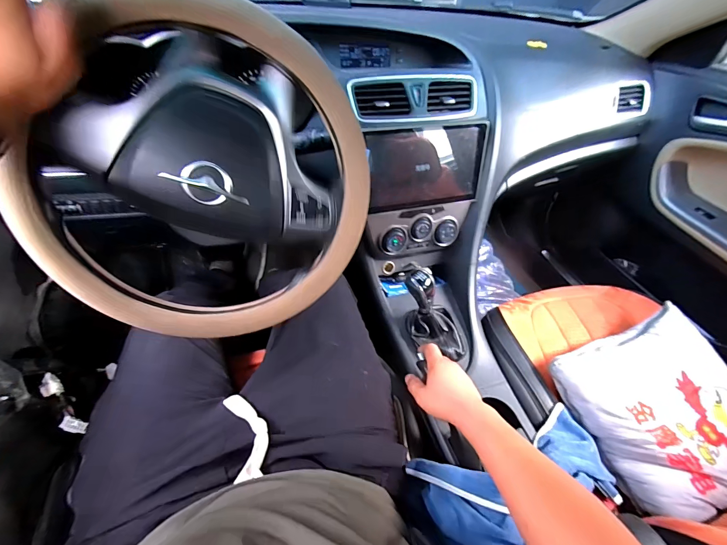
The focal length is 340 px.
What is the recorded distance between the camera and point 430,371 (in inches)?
21.52

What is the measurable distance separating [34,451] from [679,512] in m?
1.054

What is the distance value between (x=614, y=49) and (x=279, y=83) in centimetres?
93.2

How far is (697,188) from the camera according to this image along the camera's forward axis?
0.875 meters

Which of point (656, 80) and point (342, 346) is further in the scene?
point (656, 80)

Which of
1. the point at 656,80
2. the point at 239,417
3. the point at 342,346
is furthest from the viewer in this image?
the point at 656,80

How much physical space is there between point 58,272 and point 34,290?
415mm

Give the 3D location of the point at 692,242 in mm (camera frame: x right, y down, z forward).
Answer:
(813, -75, 830)

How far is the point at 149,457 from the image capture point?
16.07 inches

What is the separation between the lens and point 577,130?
805mm

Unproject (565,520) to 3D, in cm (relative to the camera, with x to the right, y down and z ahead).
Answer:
(20.6, 25.3, 34.3)

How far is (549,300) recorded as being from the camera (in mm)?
812

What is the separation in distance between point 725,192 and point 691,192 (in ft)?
0.201

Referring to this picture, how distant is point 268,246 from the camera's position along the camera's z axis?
105.0cm

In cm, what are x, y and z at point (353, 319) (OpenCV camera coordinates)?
(-1.8, 8.0, 57.6)

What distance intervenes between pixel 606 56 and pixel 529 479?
38.81 inches

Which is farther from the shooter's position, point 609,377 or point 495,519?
point 609,377

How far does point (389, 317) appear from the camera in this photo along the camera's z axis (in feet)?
2.309

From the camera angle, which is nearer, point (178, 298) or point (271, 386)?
point (271, 386)

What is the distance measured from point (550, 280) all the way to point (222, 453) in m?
1.231

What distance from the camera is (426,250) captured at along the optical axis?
738 mm

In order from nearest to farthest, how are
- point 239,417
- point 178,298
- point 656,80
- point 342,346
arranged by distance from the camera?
point 239,417, point 342,346, point 178,298, point 656,80

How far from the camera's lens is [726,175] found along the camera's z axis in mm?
816
